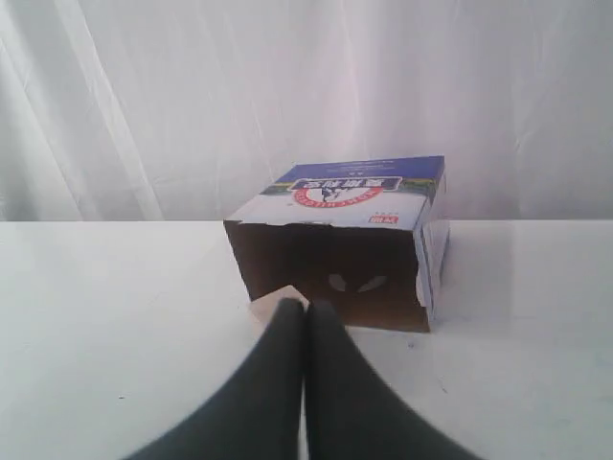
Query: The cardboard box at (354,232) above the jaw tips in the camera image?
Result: Yes.
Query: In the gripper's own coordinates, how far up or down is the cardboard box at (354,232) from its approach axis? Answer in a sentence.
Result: Go 12.9 centimetres down.
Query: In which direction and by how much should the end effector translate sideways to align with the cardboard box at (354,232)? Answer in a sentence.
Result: I'd say 5.9 centimetres right.
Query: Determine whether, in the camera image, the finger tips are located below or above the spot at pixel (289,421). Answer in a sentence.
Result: The finger tips appear above the spot at pixel (289,421) in the camera image.
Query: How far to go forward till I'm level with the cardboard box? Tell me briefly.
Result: Roughly 37.0 centimetres ahead of the tips.
